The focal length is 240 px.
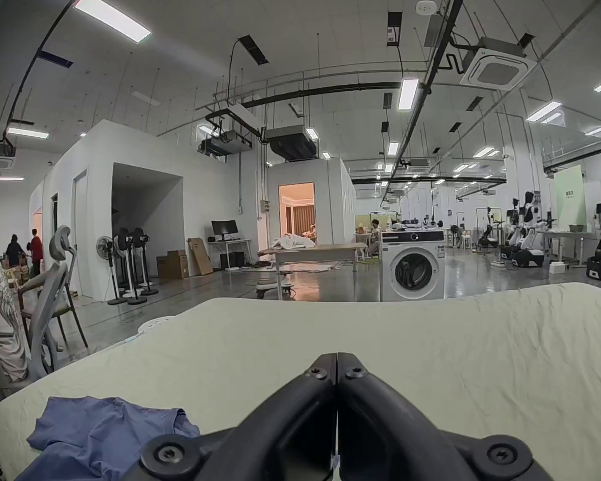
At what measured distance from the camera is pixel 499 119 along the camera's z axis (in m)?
4.93

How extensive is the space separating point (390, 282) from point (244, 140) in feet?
18.94

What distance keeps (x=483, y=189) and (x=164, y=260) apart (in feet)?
32.46

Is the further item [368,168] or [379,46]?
[368,168]

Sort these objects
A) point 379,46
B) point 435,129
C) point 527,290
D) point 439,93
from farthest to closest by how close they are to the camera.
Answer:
point 435,129 → point 439,93 → point 379,46 → point 527,290

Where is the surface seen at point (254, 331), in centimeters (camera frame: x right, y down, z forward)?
(-15.4, 29.0, 73.6)

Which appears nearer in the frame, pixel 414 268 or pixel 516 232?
pixel 414 268

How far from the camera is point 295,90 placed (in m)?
6.25

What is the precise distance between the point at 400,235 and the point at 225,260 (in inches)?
197.63

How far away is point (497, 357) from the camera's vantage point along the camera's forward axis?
1.234ft

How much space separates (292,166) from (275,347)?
713.6 centimetres

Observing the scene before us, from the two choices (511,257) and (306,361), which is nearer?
(306,361)

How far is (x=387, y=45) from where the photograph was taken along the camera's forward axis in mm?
4166

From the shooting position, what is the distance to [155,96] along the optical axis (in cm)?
568.4

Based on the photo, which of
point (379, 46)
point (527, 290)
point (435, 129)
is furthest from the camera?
point (435, 129)

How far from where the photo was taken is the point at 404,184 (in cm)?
781.0

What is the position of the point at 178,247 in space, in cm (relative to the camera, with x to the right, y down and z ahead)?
(-286.6, 13.3, 521.8)

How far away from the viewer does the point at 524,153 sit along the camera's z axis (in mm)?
4519

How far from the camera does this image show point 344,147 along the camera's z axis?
920.8cm

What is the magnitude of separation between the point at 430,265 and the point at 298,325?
1645mm

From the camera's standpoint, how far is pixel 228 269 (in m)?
5.95

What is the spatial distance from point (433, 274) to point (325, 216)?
5251mm

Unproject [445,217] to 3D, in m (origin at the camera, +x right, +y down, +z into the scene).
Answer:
(4.876, -0.828, 7.091)
